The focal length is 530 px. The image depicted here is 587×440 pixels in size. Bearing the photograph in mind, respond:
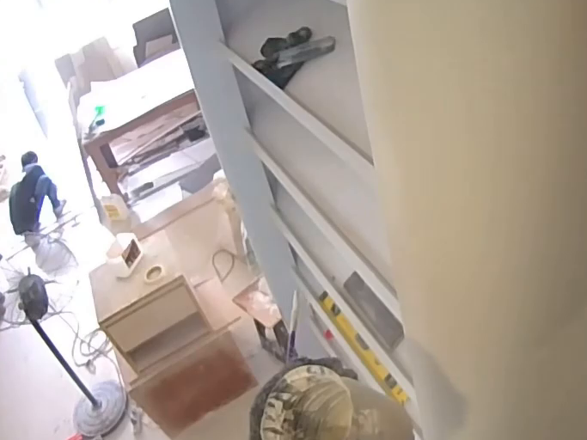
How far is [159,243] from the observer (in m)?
2.293

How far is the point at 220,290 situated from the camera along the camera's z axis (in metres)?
2.567

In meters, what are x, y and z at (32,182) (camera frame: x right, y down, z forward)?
(-2.095, -0.359, 3.817)

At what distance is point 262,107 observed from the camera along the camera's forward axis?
136.1cm

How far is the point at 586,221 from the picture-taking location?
371 millimetres

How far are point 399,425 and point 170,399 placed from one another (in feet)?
7.198

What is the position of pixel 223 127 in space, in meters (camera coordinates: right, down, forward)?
(-0.184, -0.235, 1.321)

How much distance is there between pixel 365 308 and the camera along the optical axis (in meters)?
1.119

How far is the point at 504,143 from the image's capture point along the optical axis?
34.5cm

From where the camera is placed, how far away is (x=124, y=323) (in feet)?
6.976

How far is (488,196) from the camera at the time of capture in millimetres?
380

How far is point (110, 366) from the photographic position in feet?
9.068

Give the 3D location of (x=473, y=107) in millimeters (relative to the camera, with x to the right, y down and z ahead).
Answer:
(117, -78, 334)
